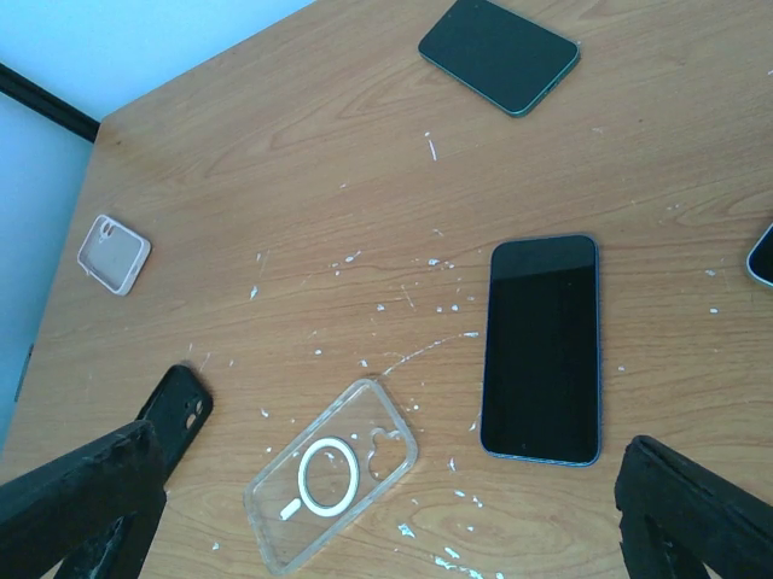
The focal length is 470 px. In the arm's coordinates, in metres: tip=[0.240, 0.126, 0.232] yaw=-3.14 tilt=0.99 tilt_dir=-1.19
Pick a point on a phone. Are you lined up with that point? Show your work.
Phone: pixel (540, 415)
Where the gripper would land, going straight down: (584, 473)
Gap right in the picture ≈ -0.019 m
Gap up in the picture ≈ 0.034 m
Picture right, in the arm's axes = (cos(yaw), sin(yaw)) = (cos(-3.14), sin(-3.14)) = (-1.000, -0.002)
Picture up, in the arm's axes = (-sin(yaw), cos(yaw)) = (0.002, -1.000)
Move = gap right * picture right + gap up * picture up = -0.019 * (-1.000, -0.002) + 0.034 * (0.002, -1.000) = (0.019, -0.034) m
New position = tip + move = (0.240, 0.126) + (0.019, -0.034) = (0.259, 0.092) m
Distance to move = sqrt(0.019^2 + (-0.034)^2) = 0.039 m
Lined up (within 0.02 m)? 0.039 >= 0.02, so no
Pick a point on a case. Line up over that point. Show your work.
Case: pixel (320, 483)
Where the gripper would land, going straight down: (584, 473)
Gap right in the picture ≈ -0.191 m
Gap up in the picture ≈ -0.004 m
Picture right, in the arm's axes = (cos(yaw), sin(yaw)) = (cos(-3.14), sin(-3.14)) = (-1.000, -0.002)
Picture up, in the arm's axes = (-sin(yaw), cos(yaw)) = (0.002, -1.000)
Move = gap right * picture right + gap up * picture up = -0.191 * (-1.000, -0.002) + (-0.004) * (0.002, -1.000) = (0.191, 0.004) m
New position = tip + move = (0.240, 0.126) + (0.191, 0.004) = (0.431, 0.130) m
Distance to move = sqrt(0.191^2 + 0.004^2) = 0.191 m
Already lined up (within 0.02 m)? 0.191 >= 0.02, so no
